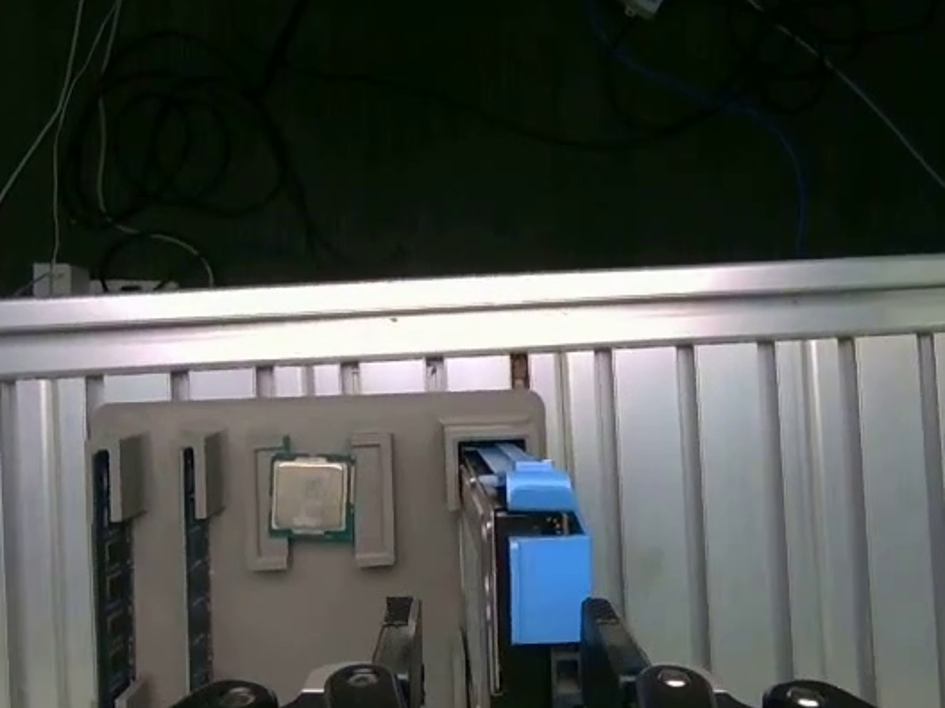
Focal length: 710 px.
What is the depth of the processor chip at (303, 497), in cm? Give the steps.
Real size: about 3.4 cm
Opposite edges: (271, 497), (349, 497)
Size in pixels = 349 - 271 = 78 px
Distance from the camera = focal length * real size / size in pixels = 710 * 3.4 / 78 = 30.9 cm
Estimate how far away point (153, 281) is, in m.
1.164
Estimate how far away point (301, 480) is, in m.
0.310
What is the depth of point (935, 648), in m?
0.338
